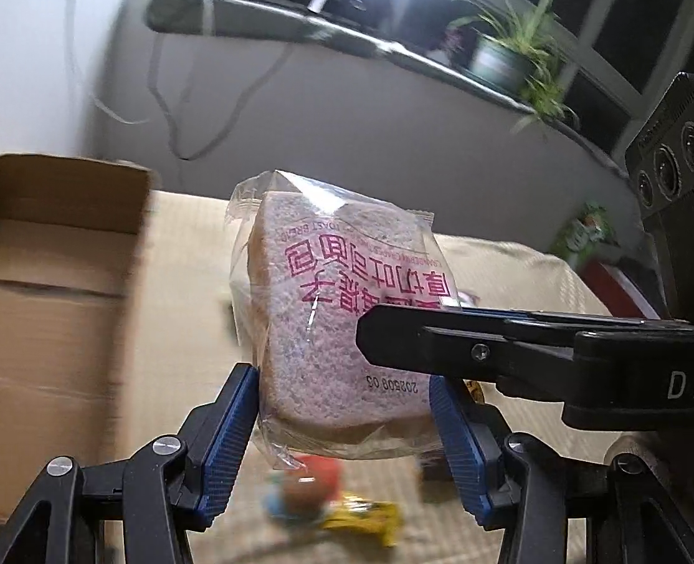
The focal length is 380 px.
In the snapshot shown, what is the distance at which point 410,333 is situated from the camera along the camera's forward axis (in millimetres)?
104

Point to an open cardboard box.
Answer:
(11, 306)

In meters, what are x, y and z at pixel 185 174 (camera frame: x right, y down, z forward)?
(-0.311, -0.205, 0.666)

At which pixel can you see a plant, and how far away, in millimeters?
(515, 57), 660 millimeters

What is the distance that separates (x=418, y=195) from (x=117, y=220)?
0.664m

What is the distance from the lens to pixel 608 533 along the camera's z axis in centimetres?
5.0

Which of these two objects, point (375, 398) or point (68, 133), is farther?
point (68, 133)

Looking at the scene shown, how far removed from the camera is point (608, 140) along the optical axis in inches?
67.10

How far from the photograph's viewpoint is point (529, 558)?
44 millimetres

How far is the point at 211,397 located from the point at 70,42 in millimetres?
475

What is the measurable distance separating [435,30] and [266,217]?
135.5 centimetres

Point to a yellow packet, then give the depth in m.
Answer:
(360, 525), 0.171 m

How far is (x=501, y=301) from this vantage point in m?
0.415

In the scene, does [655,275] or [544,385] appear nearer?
[544,385]

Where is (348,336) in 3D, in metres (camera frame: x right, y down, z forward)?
(0.000, 0.017, 0.121)

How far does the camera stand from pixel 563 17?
1191mm

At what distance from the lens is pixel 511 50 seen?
0.654 m

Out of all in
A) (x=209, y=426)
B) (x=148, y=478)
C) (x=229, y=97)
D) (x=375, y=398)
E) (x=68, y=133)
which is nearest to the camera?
(x=148, y=478)

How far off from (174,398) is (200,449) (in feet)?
0.479

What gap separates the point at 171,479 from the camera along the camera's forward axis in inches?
2.60
